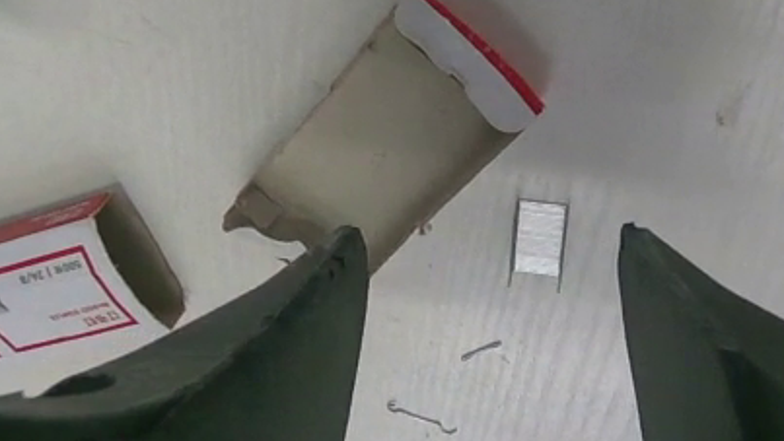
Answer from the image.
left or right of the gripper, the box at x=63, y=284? left
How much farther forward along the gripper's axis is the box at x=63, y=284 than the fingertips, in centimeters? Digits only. 1.5
